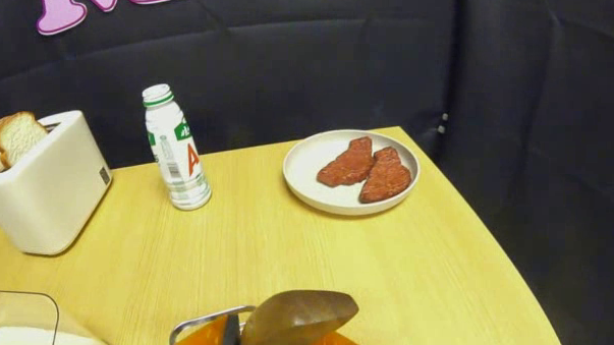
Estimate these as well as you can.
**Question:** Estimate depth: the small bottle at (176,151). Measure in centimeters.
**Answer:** 42.0

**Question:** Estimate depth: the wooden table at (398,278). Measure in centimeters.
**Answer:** 34.7

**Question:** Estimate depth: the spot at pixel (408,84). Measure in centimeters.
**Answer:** 80.0

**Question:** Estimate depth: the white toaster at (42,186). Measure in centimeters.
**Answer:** 34.6

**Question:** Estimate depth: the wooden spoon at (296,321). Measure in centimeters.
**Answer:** 8.8

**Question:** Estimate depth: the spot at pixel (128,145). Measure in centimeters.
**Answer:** 67.0

